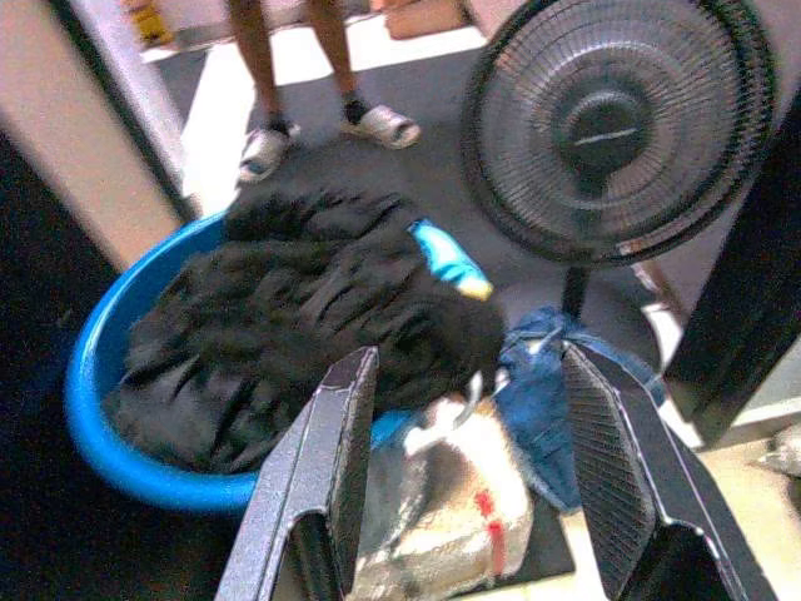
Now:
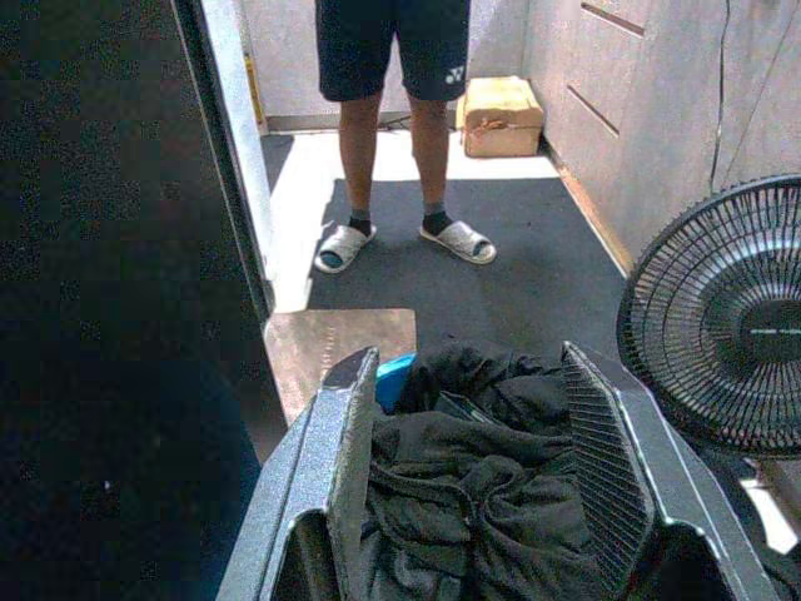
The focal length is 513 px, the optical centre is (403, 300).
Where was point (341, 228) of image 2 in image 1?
[262, 133]
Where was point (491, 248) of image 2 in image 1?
[413, 130]
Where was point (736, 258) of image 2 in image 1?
[558, 73]
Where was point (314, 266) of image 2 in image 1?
[241, 175]
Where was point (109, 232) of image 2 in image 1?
out of view
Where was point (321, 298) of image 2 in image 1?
hidden
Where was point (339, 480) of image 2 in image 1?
on the gripper
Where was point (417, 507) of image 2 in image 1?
[221, 331]
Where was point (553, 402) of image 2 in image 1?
[360, 229]
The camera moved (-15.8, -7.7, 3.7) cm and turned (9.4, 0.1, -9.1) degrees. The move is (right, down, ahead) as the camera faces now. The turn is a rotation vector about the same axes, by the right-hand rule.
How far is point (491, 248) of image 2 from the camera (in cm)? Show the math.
In image 1: (413, 130)
Lens distortion: small
Without the rotation = (413, 130) rotated by (-9.4, -0.1, 9.1) degrees = (431, 222)
Parallax in x = 431 - 491 = -60 px
Pixels from centre = 431 - 403 = 28 px
Depth = (focal length · move right - pixels from centre · move ahead) / parallax = (513 · (-15.8) - 28 · 3.7) / (-60) = (-8105.4 - 103.6) / (-60) = -8209 / (-60) = 136.8 cm
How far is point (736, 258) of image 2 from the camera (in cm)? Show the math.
In image 1: (558, 73)
Lens distortion: small
Without the rotation = (558, 73) rotated by (-9.4, -0.1, 9.1) degrees = (575, 193)
Parallax in x = 575 - 736 = -161 px
Pixels from centre = 575 - 403 = 172 px
Depth = (focal length · move right - pixels from centre · move ahead) / parallax = (513 · (-15.8) - 172 · 3.7) / (-161) = (-8105.4 - 636.4) / (-161) = -8741.8 / (-161) = 54.3 cm
